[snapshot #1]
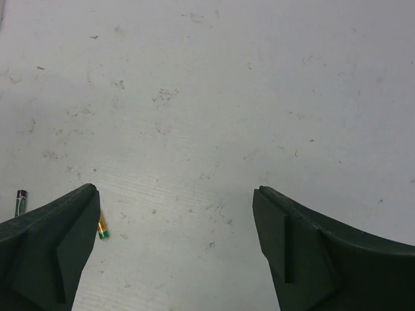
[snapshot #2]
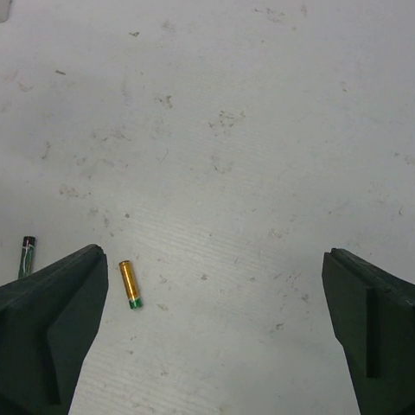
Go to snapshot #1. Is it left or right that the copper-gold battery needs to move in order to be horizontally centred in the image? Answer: right
